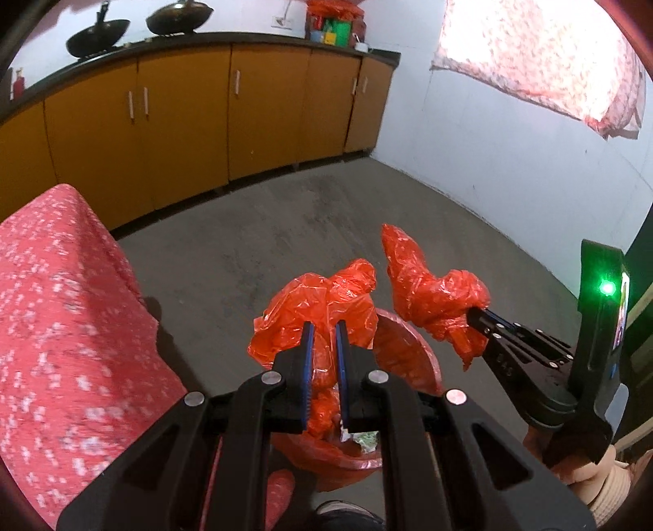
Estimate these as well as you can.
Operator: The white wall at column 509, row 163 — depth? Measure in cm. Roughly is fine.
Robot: About 112 centimeters
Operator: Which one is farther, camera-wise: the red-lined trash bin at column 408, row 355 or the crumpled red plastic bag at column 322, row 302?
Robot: The red-lined trash bin
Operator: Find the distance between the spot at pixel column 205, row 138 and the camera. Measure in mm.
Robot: About 878 millimeters
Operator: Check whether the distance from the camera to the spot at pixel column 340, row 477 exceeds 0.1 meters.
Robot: Yes
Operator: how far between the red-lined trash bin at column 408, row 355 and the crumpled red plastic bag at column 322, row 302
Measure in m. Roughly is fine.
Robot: About 0.37 meters
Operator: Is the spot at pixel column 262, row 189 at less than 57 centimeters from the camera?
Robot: No
